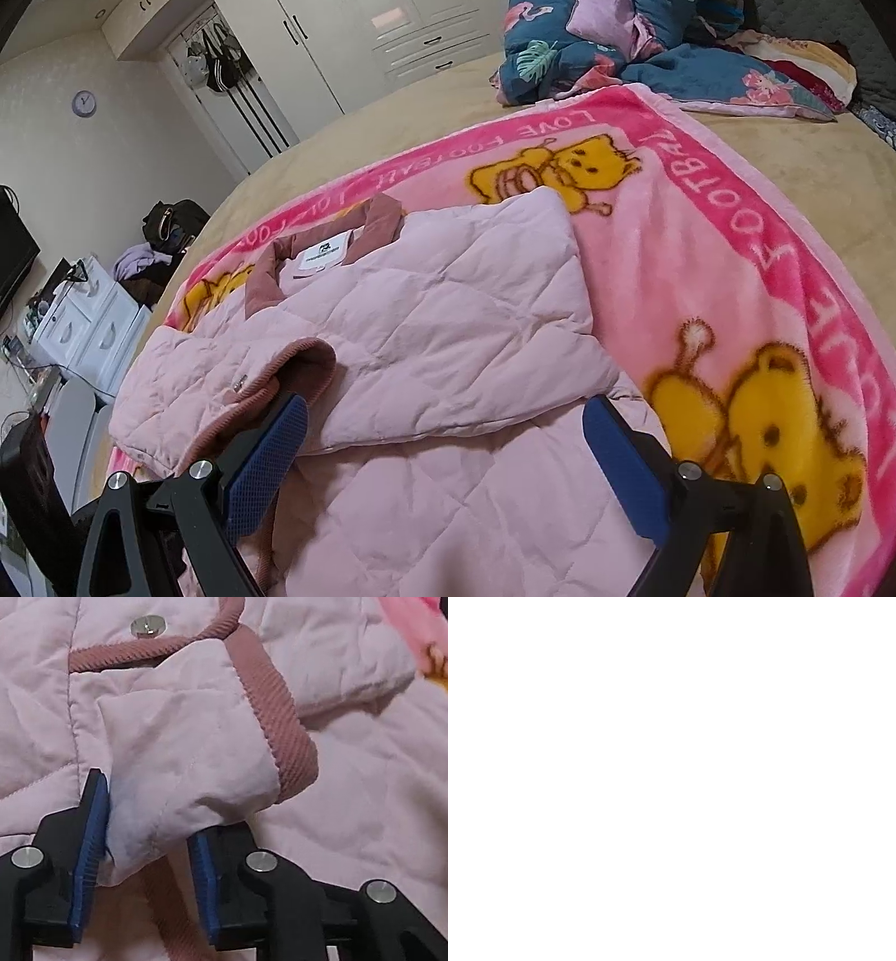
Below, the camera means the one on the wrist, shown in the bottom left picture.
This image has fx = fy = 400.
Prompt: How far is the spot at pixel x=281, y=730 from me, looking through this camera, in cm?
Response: ~10.6 cm

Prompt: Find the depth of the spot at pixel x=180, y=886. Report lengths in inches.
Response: ~6.7 in

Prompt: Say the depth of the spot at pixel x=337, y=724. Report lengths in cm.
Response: ~23.5 cm

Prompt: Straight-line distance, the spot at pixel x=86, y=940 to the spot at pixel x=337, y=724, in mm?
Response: ~180 mm

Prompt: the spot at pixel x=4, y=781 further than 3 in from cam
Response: yes

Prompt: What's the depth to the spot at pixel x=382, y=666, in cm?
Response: ~24.5 cm

